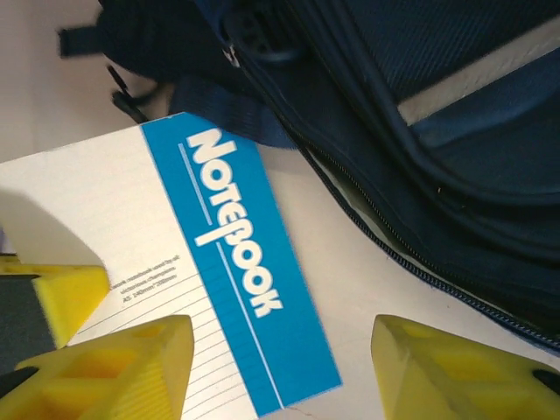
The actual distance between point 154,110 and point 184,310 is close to 16 centimetres.
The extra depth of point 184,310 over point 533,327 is 8 centimetres.
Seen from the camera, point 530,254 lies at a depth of 12 centimetres.
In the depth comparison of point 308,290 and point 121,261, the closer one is point 121,261.
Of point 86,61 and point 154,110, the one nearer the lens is point 154,110.
